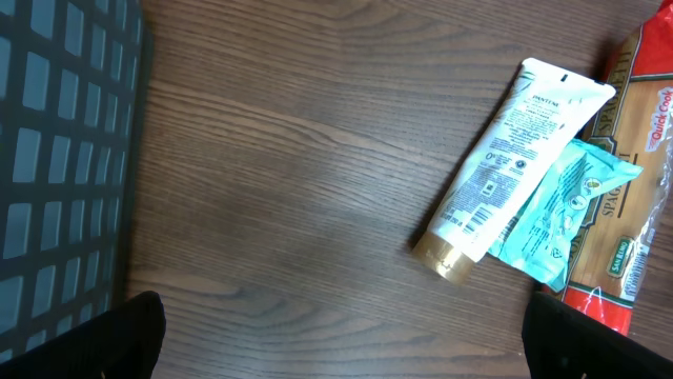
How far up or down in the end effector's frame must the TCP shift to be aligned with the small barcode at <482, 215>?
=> Go 0.065 metres down.
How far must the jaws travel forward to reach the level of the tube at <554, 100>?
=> About 0.221 metres, forward only.
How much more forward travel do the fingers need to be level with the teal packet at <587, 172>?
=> About 0.186 metres, forward only.
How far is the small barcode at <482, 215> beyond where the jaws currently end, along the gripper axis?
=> Something like 0.164 metres.
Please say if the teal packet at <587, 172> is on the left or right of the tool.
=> right
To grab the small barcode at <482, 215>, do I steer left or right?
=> Looks like right.
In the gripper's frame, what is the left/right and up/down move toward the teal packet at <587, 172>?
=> It's 0.205 metres right and 0.037 metres down.
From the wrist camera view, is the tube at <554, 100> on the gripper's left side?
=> no
